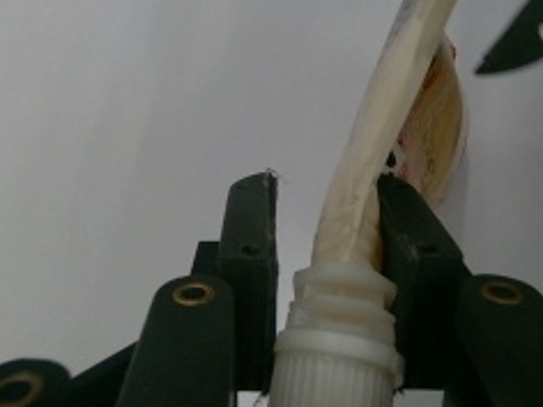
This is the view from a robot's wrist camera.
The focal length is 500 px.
Estimate the distance between the camera and the point at [217, 233].
Answer:
0.22 m
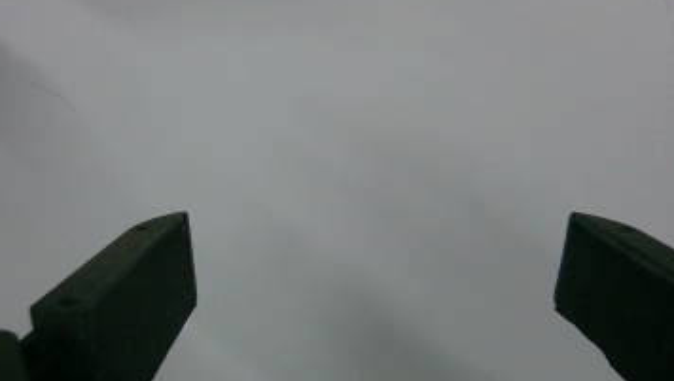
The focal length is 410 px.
Estimate the distance between the camera and the point at [14, 97].
Answer:
0.19 m
